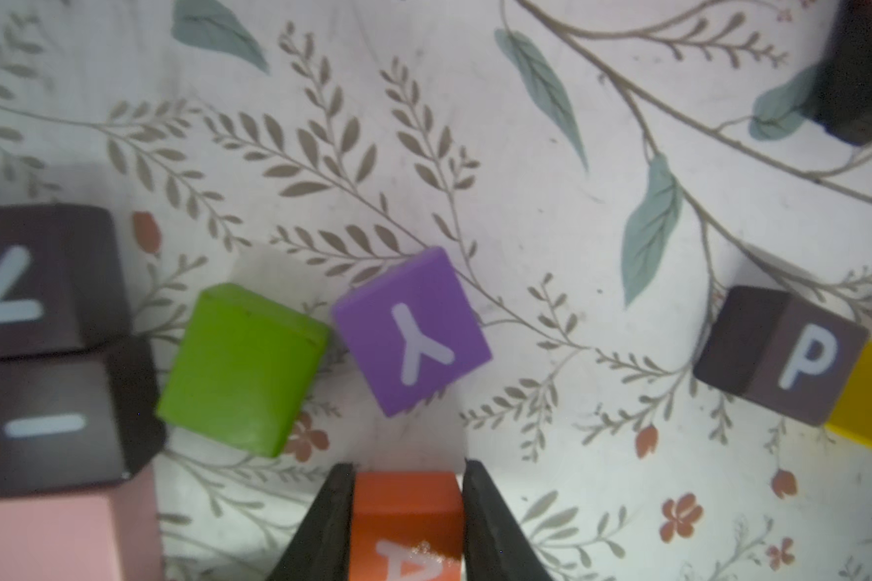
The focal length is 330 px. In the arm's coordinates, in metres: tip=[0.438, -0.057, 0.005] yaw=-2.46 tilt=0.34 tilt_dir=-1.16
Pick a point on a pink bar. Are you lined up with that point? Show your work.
Pink bar: at (77, 540)
Going straight down, the gripper lands at: (415, 479)
Offset right in the image ≈ -0.080 m
Offset up in the image ≈ -0.002 m
Image right, in the arm's axes = (cos(yaw), sin(yaw)) = (cos(-2.46), sin(-2.46)) = (-0.777, -0.630)
Image up, in the arm's axes = (-sin(yaw), cos(yaw)) = (0.630, -0.777)
Move = offset right × image right + offset up × image up = -0.080 × (-0.777, -0.630) + (-0.002) × (0.630, -0.777) = (0.061, 0.052) m
Goal = tip + move = (0.438, -0.057) + (0.061, 0.052) = (0.499, -0.005) m
Length of the move = √(0.061² + 0.052²) = 0.080 m
Lined up (within 0.02 m)? 0.080 ≥ 0.02, so no
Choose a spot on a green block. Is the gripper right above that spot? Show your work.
Green block: at (252, 345)
Going straight down, the gripper lands at: (415, 479)
Offset right in the image ≈ -0.038 m
Offset up in the image ≈ 0.041 m
Image right, in the arm's axes = (cos(yaw), sin(yaw)) = (cos(-2.46), sin(-2.46)) = (-0.777, -0.630)
Image up, in the arm's axes = (-sin(yaw), cos(yaw)) = (0.630, -0.777)
Move = offset right × image right + offset up × image up = -0.038 × (-0.777, -0.630) + 0.041 × (0.630, -0.777) = (0.055, -0.008) m
Goal = tip + move = (0.438, -0.057) + (0.055, -0.008) = (0.493, -0.065) m
Length of the move = √(0.055² + (-0.008)²) = 0.056 m
Lined up (within 0.02 m)? 0.056 ≥ 0.02, so no
